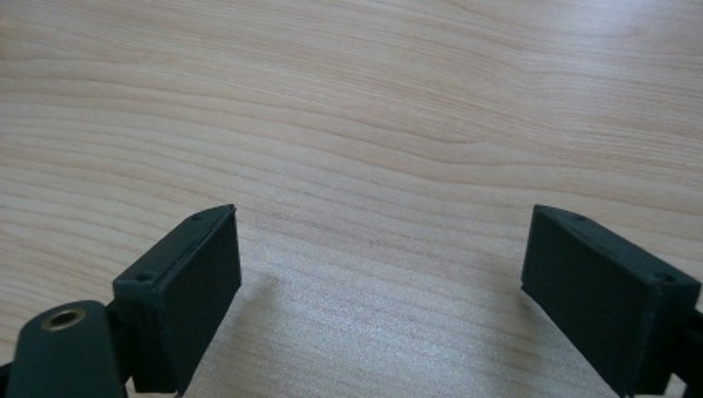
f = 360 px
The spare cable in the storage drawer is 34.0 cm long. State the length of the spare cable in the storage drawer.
34.0 cm
Compared to the table seen at 373,125, how much farther from the lens is the surface at 67,42? Use a full sentence.
Seen from the camera, the surface at 67,42 lies further off than the table seen at 373,125 by about 1.3 inches.
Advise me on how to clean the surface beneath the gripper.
Wipe gently with a soft, damp cloth.
Depth comparison between the surface at 309,251 and the surface at 290,65: which is farther? Use a full sentence.
Comparing the surface at 290,65 and the surface at 309,251, the more distant object is the surface at 290,65.
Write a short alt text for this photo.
Two dark gripper jaws are held open over a bare, light wood-grain surface.
I want to know how far the surface at 309,251 is from the table seen at 373,125. Use a full sentence.
A string stretched from the surface at 309,251 to the table seen at 373,125 would measure 2.3 inches.
Tell me the distance from the viewpoint to the surface at 493,138. Use a full sentence.
The depth of the surface at 493,138 is 5.5 inches.
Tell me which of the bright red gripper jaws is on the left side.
Neither jaw is red; both are blackish.
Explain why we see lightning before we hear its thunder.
Light travels through air much faster than sound does.
